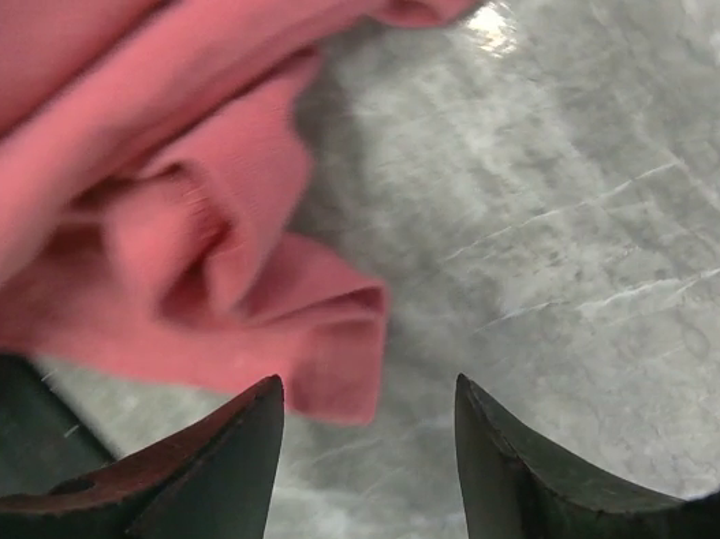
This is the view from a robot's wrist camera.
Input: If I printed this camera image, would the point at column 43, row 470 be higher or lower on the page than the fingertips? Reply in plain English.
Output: In the camera image, the point at column 43, row 470 appears lower than the fingertips.
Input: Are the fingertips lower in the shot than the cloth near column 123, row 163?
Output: Yes.
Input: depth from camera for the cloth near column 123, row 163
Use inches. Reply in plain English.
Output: Around 4.4 inches.
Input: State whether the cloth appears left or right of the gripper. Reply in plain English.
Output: Going by the photo, left.
